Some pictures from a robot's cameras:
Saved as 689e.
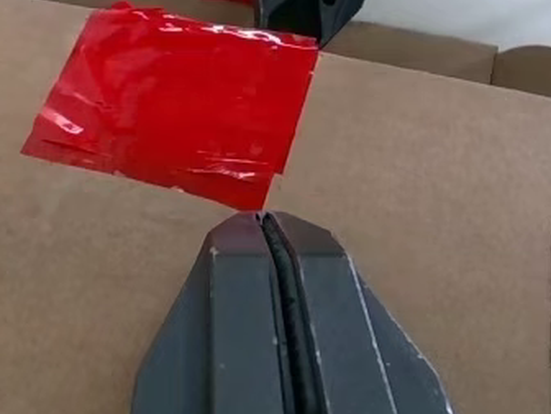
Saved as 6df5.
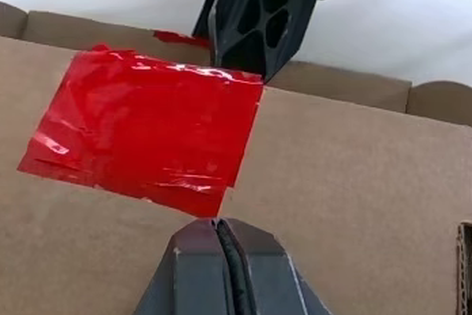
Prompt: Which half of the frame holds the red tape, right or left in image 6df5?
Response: Left.

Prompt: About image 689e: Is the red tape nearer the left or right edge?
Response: Left.

